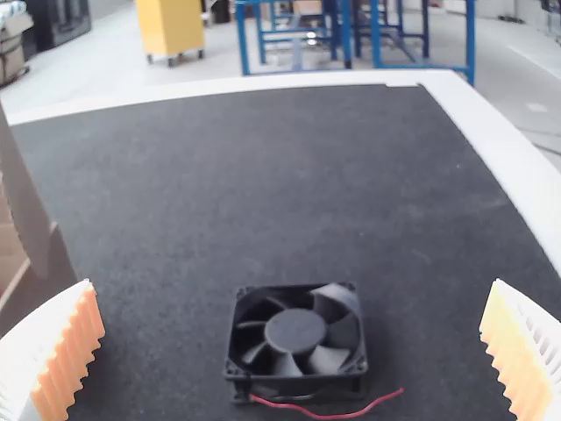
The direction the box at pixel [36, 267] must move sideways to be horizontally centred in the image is right.
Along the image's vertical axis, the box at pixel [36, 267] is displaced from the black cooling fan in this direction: up.
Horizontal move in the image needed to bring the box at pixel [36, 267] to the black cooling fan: right.
